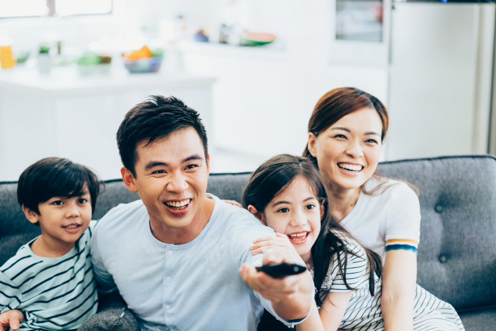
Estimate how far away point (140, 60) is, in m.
3.809
